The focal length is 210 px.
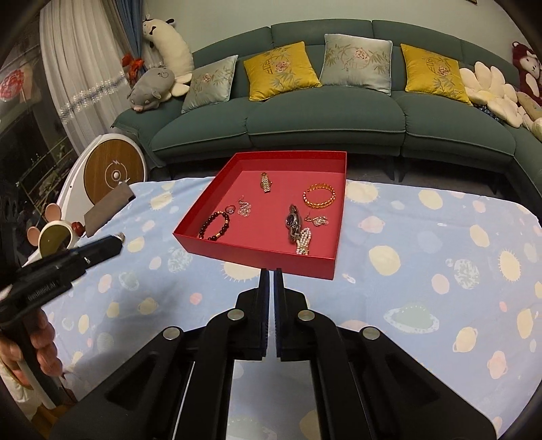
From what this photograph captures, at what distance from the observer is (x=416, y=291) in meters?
0.20

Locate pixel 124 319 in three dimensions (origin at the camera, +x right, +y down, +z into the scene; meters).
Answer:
(-0.245, 0.167, 0.254)

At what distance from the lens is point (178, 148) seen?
1.08 metres

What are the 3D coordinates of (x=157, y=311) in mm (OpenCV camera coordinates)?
(-174, 140, 261)

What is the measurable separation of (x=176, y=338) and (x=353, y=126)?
875 millimetres

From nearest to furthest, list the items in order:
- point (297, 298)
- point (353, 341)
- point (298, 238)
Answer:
point (353, 341) < point (297, 298) < point (298, 238)

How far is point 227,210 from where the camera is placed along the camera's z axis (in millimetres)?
389

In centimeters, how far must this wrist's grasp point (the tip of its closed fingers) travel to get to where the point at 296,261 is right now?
11.4

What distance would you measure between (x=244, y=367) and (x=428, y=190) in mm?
417

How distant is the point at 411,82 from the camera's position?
30.14 inches

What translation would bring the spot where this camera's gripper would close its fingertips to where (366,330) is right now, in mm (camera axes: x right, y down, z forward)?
(34, 5, -65)

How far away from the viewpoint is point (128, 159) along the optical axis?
105.0 cm

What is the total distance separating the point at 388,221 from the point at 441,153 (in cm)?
73.5

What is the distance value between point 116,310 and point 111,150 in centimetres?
110.7

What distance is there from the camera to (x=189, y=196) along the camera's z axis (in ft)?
1.51

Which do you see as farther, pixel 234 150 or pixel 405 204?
pixel 234 150

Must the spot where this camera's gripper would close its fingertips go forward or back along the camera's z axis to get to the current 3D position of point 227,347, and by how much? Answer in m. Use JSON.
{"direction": "back", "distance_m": 0.068}

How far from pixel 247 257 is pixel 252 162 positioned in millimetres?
255

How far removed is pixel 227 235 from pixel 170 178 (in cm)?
133.6

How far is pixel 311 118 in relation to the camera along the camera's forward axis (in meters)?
0.79

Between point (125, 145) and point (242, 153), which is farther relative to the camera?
point (125, 145)

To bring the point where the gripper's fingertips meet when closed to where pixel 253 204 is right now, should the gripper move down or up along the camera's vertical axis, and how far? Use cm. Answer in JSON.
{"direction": "up", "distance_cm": 6.4}

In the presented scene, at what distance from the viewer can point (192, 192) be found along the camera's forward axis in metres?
0.47

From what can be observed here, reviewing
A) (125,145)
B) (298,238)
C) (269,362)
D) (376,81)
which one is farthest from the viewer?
(125,145)

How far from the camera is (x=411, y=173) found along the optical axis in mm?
927

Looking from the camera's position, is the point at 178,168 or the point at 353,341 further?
the point at 178,168

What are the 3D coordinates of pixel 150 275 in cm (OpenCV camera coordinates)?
(-21.4, 9.9, 31.4)
